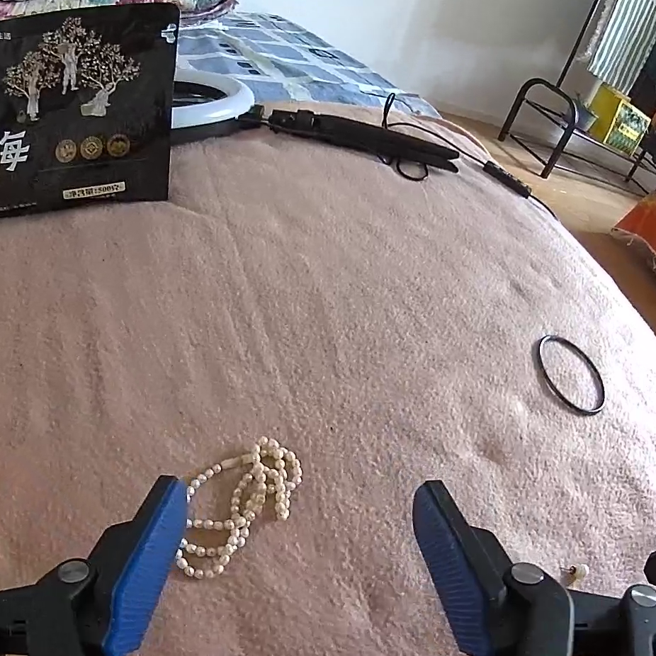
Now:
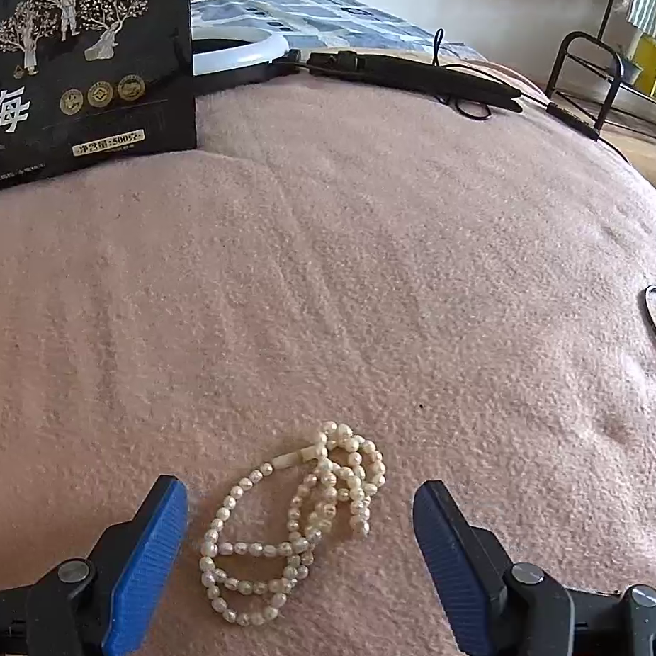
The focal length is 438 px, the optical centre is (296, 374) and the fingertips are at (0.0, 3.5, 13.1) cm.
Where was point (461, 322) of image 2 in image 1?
[369, 366]
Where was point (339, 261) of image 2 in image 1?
[277, 313]
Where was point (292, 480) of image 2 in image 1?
[234, 477]
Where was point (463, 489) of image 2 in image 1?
[360, 490]
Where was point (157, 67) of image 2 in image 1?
[142, 128]
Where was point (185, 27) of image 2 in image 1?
[168, 93]
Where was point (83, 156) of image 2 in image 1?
[72, 200]
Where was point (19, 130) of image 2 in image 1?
[18, 170]
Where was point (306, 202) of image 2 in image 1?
[255, 260]
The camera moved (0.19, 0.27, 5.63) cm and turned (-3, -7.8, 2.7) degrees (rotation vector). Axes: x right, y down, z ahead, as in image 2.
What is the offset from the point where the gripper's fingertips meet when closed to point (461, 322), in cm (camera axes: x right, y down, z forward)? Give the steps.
In image 1: (369, 366)
Lens distortion: too large to triangulate
Estimated depth: about 17.7 cm
Right of the camera: about 7.0 cm
Down from the camera: about -2.2 cm
Offset = (right, down, depth) - fingertips = (7.0, -2.2, 17.7) - (0.0, 3.5, 13.1) = (7.0, -5.7, 4.6) cm
Between the fingers? no
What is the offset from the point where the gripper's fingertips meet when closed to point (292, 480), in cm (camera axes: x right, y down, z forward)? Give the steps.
In image 1: (234, 477)
Lens distortion: small
Without the rotation = (234, 477) rotated by (3, 7.8, -2.7) degrees = (299, 454)
Shift in y = 454 - 480 = -26 px
Pixels from centre = 454 - 374 = 80 px
Depth = (focal length * move down - pixels from centre * move ahead) / shift = (438 * 0.27 - 80 * 5.63) / (-26) = (118.26 - 450.4) / (-26) = -332.14 / (-26) = 12.8 cm
Right of the camera = (x - centre x) * depth / focal length = (292 - 296) * 12.8 / 438 = -0.1 cm
Down from the camera = (y - centre y) * depth / focal length = (480 - 374) * 12.8 / 438 = 3.1 cm
Offset = (right, down, depth) - fingertips = (-0.1, 3.1, 12.8) - (0.0, 3.5, 13.1) = (-0.1, -0.4, -0.3) cm
Between the fingers? yes
